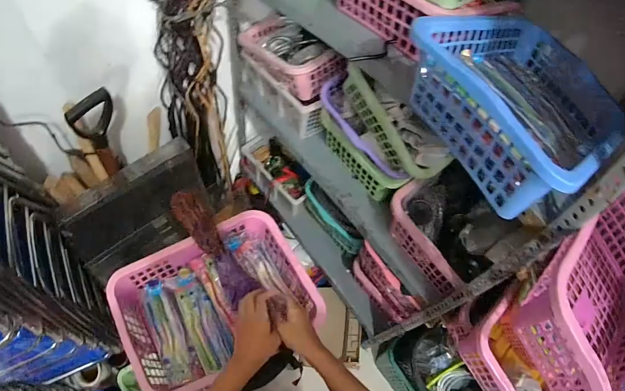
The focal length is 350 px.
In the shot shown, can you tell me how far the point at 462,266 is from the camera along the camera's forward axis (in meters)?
0.747

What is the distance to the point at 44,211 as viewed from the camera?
27.79 inches

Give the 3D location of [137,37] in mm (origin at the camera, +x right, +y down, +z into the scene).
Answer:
(-474, -456, 823)

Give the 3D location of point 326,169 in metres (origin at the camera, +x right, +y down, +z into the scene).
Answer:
(0.043, -0.076, 1.043)

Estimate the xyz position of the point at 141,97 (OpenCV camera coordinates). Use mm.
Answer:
(-525, -316, 970)

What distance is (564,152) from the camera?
1.342ft

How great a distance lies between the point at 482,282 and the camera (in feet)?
2.060

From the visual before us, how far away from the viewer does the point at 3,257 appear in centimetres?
42.7

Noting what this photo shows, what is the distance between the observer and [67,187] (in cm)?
81.8

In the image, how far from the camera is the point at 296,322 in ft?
1.838

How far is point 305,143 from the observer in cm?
107.4

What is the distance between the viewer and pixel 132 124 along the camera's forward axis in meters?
1.042

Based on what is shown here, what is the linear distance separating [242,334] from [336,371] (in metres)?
0.166
